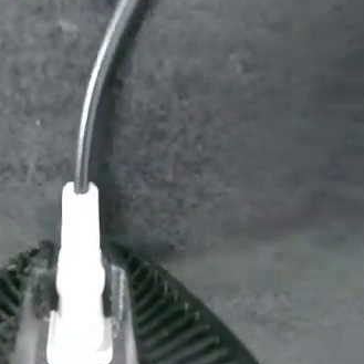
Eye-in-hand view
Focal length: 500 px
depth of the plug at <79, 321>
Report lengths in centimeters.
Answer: Roughly 11.4 cm.
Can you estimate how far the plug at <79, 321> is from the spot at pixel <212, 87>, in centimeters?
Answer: Roughly 6.1 cm.
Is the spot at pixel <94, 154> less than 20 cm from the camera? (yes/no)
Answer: Yes.
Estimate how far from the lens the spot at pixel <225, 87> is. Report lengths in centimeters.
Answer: Roughly 10.1 cm.
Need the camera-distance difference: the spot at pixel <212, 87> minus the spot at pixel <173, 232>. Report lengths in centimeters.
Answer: Roughly -2.2 cm.
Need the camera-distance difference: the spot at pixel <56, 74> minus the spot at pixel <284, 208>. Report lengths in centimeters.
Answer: Roughly -2.4 cm.
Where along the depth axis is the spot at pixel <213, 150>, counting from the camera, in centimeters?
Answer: Roughly 10.9 cm.
